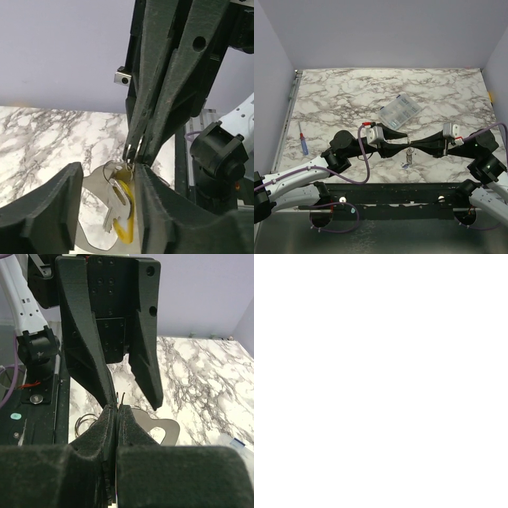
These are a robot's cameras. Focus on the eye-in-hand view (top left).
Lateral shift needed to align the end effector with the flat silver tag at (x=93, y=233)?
left 3.9 centimeters
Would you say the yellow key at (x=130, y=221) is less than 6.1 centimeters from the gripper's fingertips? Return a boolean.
true
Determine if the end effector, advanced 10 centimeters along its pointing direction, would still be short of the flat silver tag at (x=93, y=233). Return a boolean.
false
